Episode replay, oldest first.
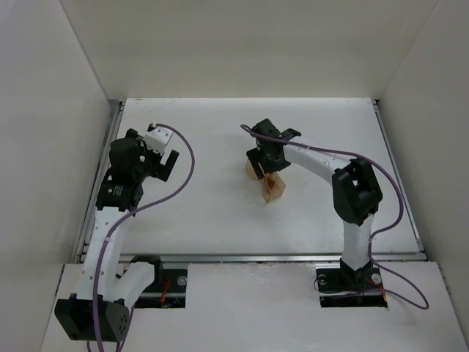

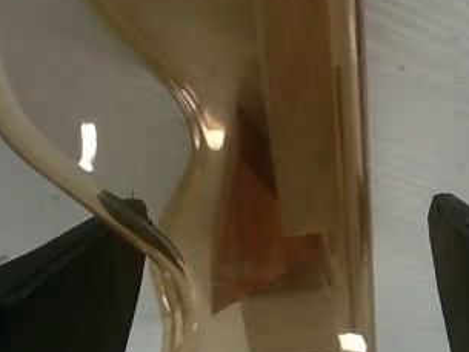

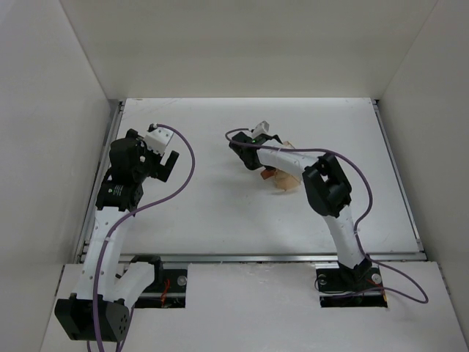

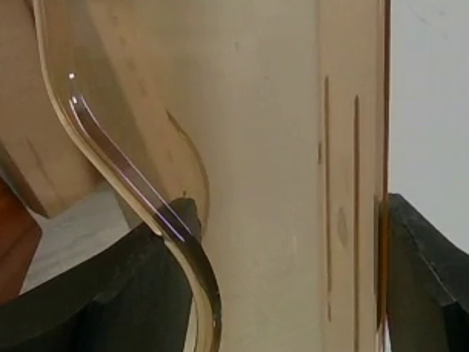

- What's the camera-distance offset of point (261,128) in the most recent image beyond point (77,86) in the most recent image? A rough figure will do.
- 3 cm.
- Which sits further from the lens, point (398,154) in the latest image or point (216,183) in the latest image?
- Point (398,154) in the latest image.
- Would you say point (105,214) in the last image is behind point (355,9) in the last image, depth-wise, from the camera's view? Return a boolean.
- True
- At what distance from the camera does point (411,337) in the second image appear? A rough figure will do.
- 24 cm.
